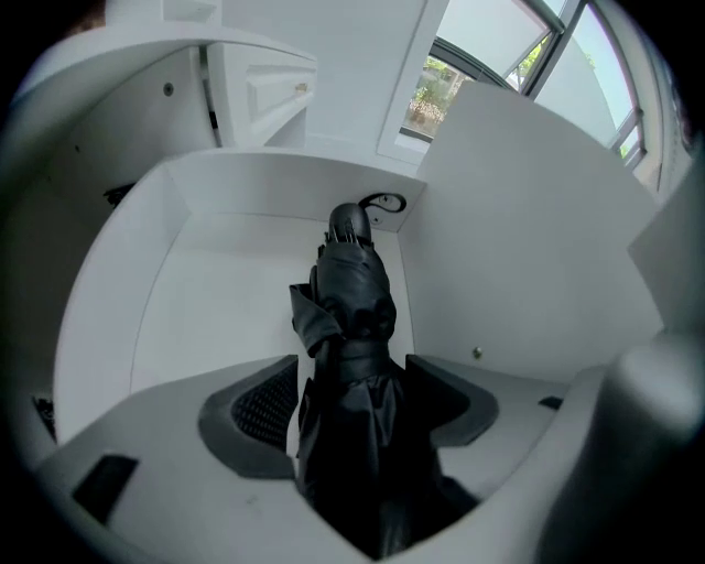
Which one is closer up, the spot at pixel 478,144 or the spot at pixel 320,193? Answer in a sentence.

It looks like the spot at pixel 478,144 is nearer.

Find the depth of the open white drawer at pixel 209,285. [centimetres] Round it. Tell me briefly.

Roughly 14 centimetres from the viewpoint.

